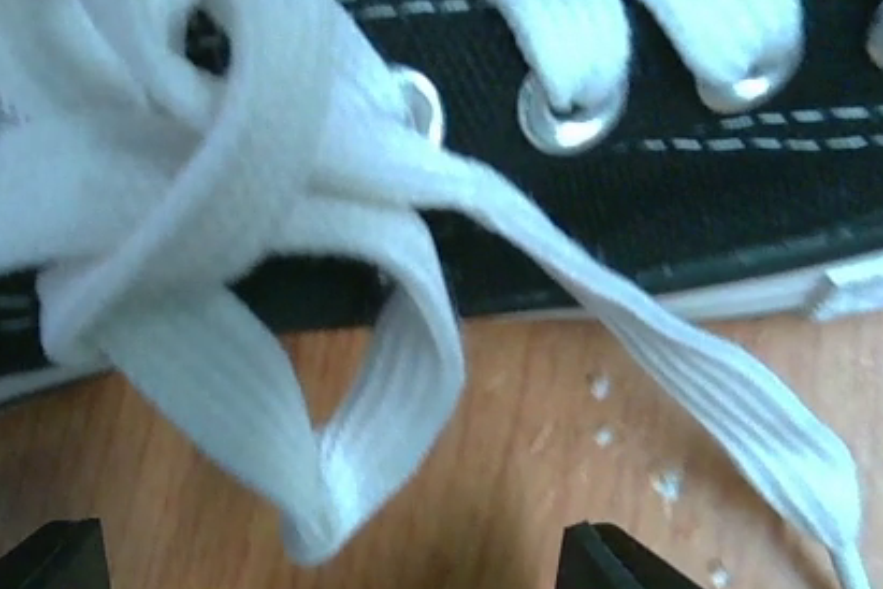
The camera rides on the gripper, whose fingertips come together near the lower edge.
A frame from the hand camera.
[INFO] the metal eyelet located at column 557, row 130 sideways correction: Right: 19mm
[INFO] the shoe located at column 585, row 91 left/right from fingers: Right: 20mm
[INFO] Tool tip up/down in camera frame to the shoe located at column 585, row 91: Up
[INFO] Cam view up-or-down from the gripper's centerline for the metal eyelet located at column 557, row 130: Up
